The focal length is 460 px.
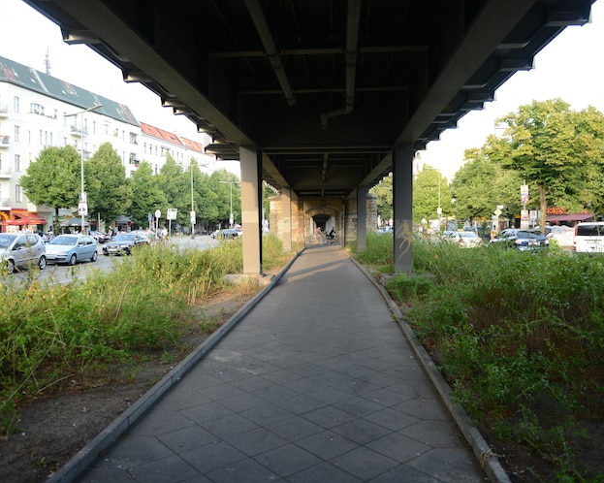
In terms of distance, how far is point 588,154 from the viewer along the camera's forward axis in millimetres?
29746

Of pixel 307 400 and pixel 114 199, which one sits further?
pixel 114 199

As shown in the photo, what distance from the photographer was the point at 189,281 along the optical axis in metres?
10.7

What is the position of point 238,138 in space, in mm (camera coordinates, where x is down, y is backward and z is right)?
(-2695, -11916, -1645)

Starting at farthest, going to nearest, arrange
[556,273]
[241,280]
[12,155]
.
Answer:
1. [12,155]
2. [241,280]
3. [556,273]

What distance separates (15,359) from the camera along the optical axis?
4.51 metres

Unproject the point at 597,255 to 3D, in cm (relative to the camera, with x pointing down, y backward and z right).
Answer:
(19, -621, 403)

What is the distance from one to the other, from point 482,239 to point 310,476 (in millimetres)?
9662

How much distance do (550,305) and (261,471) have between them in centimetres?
379

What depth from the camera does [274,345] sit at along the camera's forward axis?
6.85m

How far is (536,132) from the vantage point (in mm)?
30515

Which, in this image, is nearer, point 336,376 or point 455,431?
point 455,431

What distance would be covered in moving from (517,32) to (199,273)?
27.9ft

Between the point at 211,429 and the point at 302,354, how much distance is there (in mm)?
2523

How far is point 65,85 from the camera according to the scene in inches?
2123

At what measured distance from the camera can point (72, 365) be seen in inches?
202

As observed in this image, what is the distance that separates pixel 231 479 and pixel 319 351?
11.3 feet

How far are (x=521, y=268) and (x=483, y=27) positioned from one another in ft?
9.98

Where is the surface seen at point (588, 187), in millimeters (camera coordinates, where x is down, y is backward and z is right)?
(-3849, -32635, 20527)

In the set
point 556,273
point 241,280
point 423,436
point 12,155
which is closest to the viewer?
point 423,436

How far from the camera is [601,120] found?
3117 cm

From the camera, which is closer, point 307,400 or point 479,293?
point 307,400

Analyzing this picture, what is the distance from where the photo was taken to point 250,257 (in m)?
13.7
